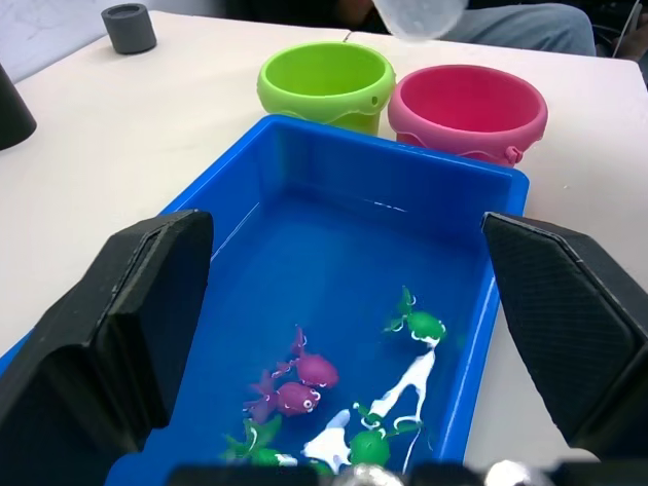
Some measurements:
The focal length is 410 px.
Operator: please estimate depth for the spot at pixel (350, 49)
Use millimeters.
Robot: approximately 376 mm
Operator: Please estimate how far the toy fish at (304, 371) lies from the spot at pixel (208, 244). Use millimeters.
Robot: approximately 158 mm
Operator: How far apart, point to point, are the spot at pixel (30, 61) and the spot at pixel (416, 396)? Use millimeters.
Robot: approximately 714 mm
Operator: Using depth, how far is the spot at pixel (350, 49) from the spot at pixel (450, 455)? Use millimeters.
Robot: approximately 344 mm
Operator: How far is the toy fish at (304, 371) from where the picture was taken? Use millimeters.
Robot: approximately 233 mm
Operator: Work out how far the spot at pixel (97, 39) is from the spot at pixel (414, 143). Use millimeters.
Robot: approximately 660 mm
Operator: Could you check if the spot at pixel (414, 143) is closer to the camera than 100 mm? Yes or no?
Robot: no
